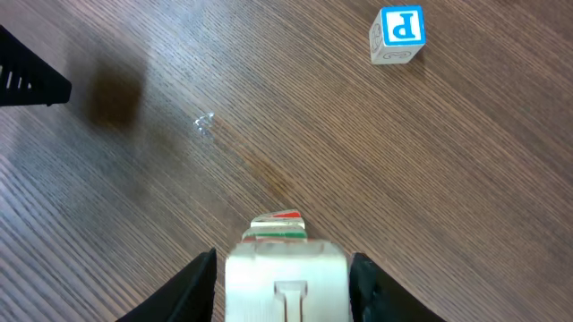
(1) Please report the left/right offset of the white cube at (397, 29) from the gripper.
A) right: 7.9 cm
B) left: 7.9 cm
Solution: A) right: 7.9 cm
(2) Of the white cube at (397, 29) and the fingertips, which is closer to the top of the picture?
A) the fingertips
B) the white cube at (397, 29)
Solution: B) the white cube at (397, 29)
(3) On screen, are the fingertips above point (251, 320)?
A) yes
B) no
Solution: A) yes
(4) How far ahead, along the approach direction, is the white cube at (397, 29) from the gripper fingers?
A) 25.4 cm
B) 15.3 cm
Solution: B) 15.3 cm
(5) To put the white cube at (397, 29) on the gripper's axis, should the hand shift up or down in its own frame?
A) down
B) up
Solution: B) up
